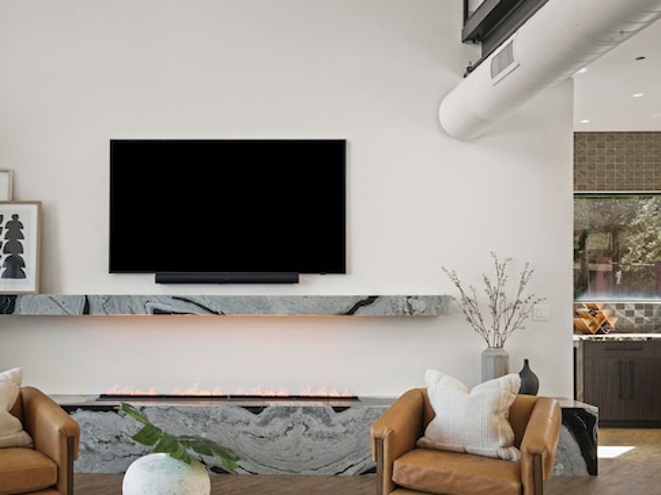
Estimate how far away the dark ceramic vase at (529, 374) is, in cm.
489.5
